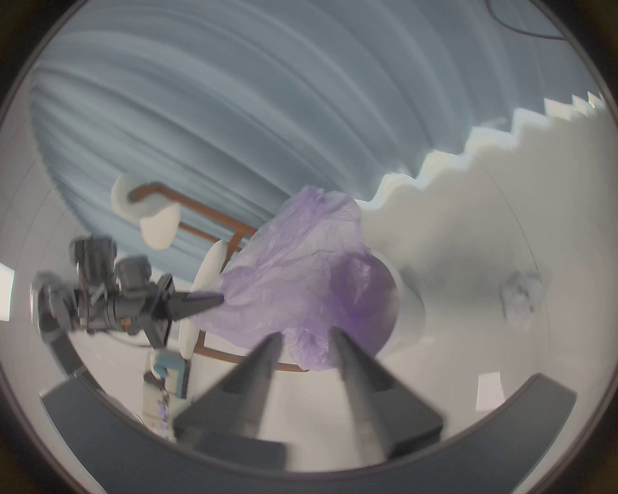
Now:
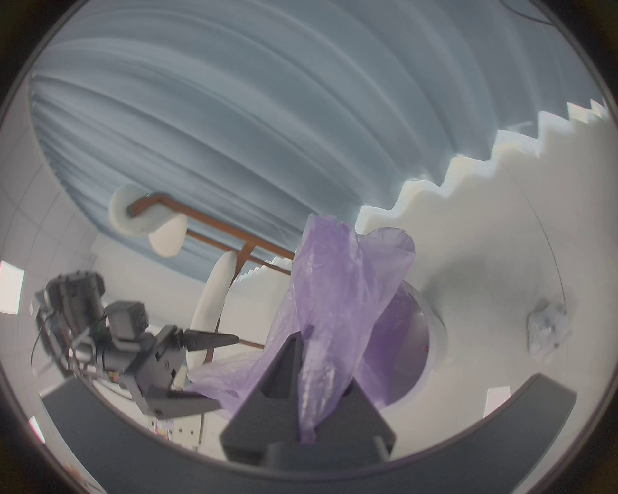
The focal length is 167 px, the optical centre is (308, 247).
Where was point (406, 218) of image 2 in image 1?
[385, 209]
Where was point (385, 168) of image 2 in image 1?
[365, 163]
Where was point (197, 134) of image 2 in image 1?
[194, 129]
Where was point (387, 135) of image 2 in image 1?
[367, 133]
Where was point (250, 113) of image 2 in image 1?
[243, 112]
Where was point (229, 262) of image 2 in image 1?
[220, 249]
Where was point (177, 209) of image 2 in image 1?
[173, 198]
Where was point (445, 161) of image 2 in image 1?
[421, 156]
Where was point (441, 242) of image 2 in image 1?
[417, 228]
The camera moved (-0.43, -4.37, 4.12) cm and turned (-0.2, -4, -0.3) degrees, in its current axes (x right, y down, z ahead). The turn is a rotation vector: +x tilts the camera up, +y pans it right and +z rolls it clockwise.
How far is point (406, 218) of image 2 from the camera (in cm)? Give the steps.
In image 1: (385, 209)
Lens distortion: too large to triangulate
Depth by eye ~ 52.0 cm
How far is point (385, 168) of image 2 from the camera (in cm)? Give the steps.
In image 1: (365, 163)
Lens distortion: too large to triangulate
Depth by eye ~ 47.1 cm
